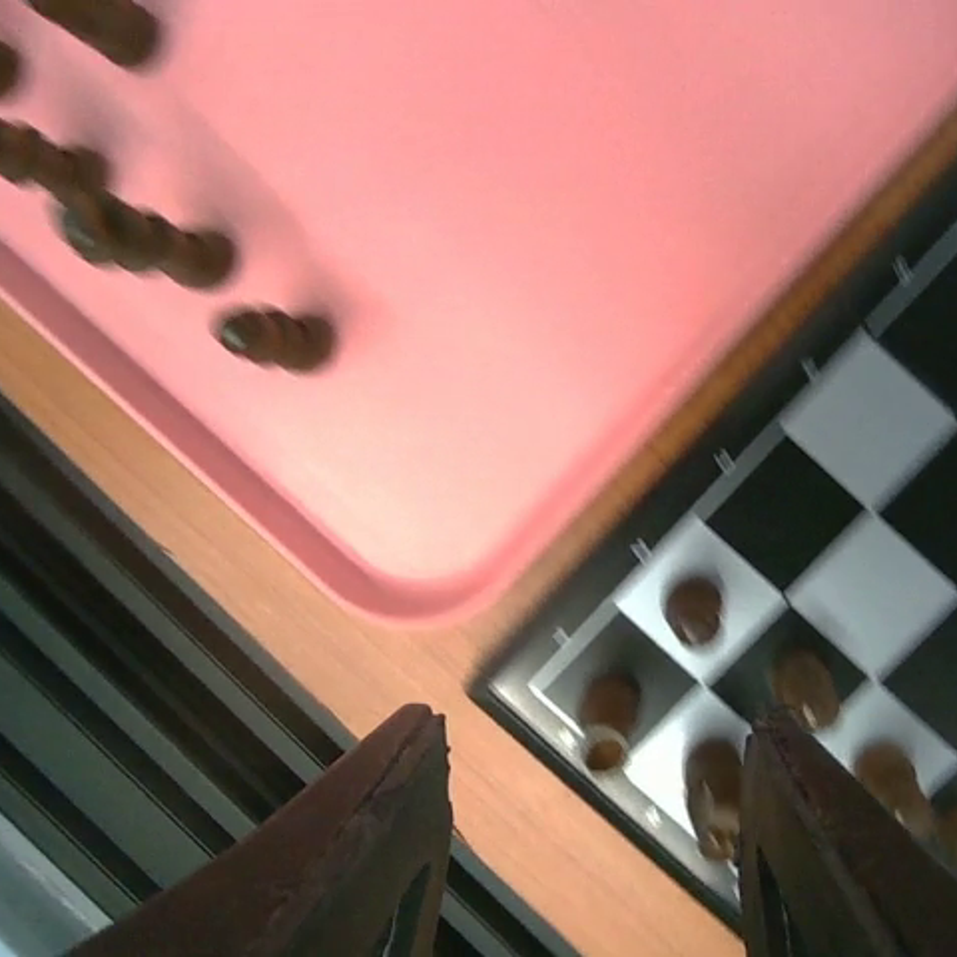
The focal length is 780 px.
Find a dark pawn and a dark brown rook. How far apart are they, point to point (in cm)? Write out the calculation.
Dark pawn: at (270, 337), depth ≈ 18.6 cm
Dark brown rook: at (14, 150), depth ≈ 18.6 cm
Gap in the image plane ≈ 7.6 cm
Depth gap = 18.6 - 18.6 = 0.0 cm
Distance = √(gap in the image plane² + depth gap²) = √(7.6² + 0.0²) = 7.6 cm
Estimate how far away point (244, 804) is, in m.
0.240
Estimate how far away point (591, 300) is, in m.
0.213
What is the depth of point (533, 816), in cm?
23.1
